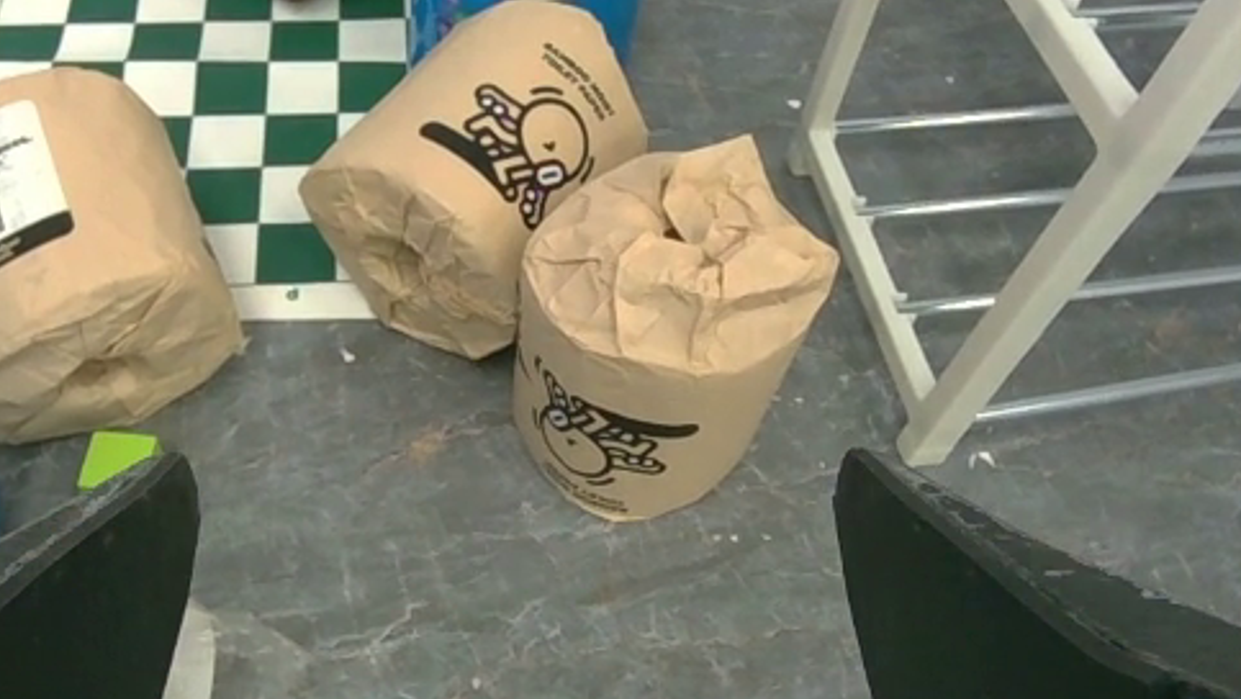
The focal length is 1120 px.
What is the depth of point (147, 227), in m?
0.411
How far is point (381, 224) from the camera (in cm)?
44.2
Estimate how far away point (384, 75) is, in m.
0.597
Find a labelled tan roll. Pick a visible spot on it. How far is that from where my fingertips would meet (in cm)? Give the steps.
Where the fingertips would meet: at (516, 484), depth ≈ 14.9 cm
Labelled tan roll: at (510, 116), depth ≈ 43.8 cm
Ahead = object depth - fingertip depth = 43.8 - 14.9 = 28.9 cm
Right of the fingertips ≈ -0.7 cm
Down from the fingertips ≈ -10.9 cm
Distance = √(ahead² + right² + down²) = √(28.9² + (-0.7)² + (-10.9)²) = 30.9 cm
